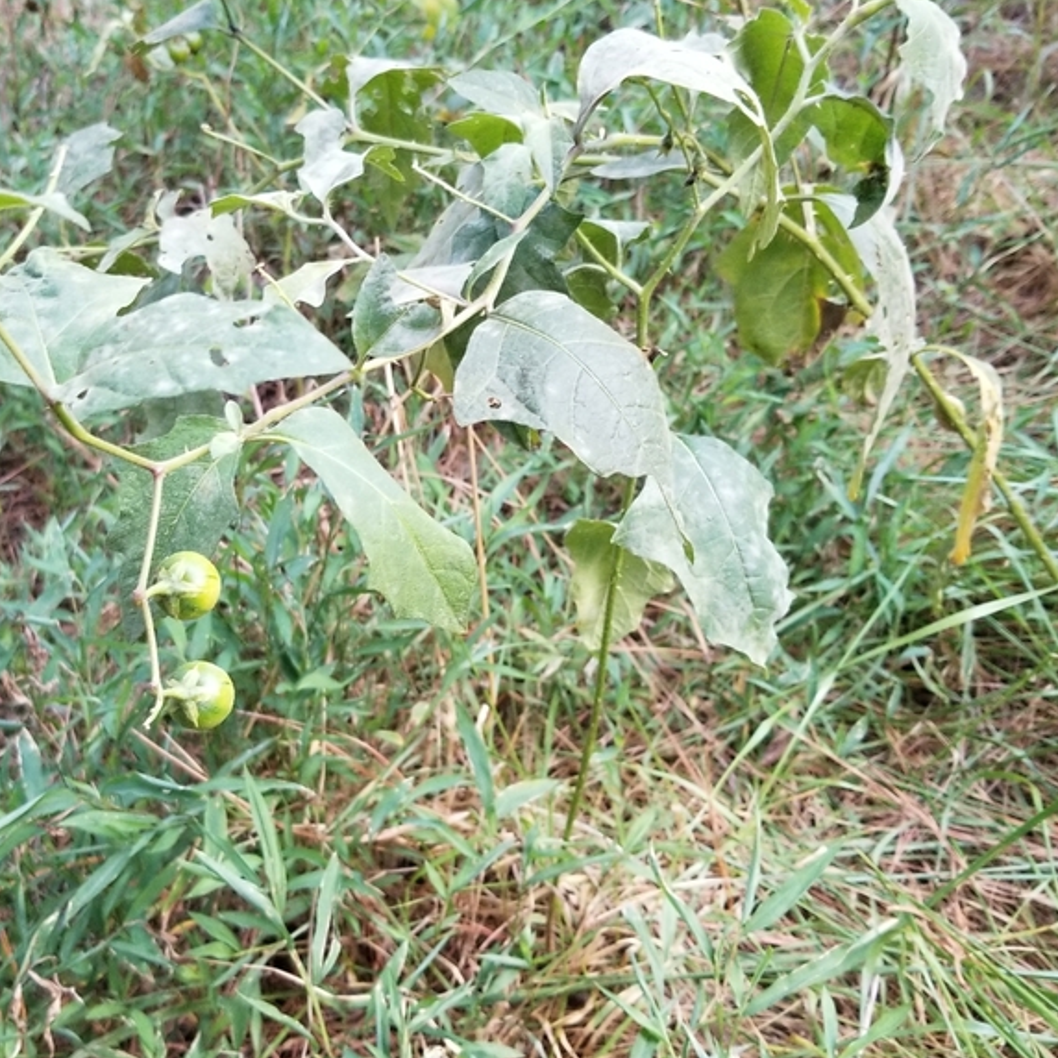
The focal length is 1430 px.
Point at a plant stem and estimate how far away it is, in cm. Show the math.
Location: (596, 694)
Opposite edges: (565, 842), (618, 546)
Span in the image = √((618 − 565)² + (842 − 546)²) = 301 px
Physical span ≈ 12.3 cm
Distance from the camera = focal length × physical span / span in the image = 1430 × 12.3 / 301 = 58.4 cm
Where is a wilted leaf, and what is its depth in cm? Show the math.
Location: (600, 578)
Opposite edges: (590, 522), (627, 635)
Span in the image = √((627 − 590)² + (635 − 522)²) = 119 px
Physical span ≈ 4.8 cm
Distance from the camera = focal length × physical span / span in the image = 1430 × 4.8 / 119 = 57.7 cm
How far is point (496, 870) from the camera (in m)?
0.665
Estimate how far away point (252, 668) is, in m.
0.685
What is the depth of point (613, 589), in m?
0.556
